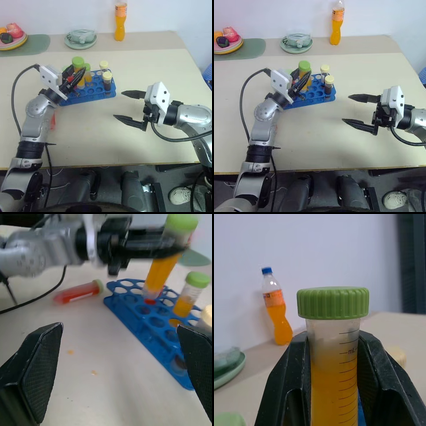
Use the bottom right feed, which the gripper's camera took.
- Estimate depth: the yellow tube at pixel (333, 364). Give it in centimetres. Number only.
= 8.2
- Determine whether the point at (278, 310) is positioned farther from the camera than the point at (315, 318). Reply YES or NO.
= YES.
- How much distance lies between the point at (348, 334) and the yellow tube at pixel (333, 364), point to point? Give it in centimetres. Number only.
= 1.6
- Guess how far the point at (291, 349) is from the lens. Give it in centimetres. Number only.
= 7.5
- How much extra distance from the camera does the point at (355, 415) have compared with the point at (340, 304)? Give it in centimetres. Number only.
= 2.5
- Estimate how far from the lens the point at (348, 334) is. Give it in centimetres. Number only.
= 7.9
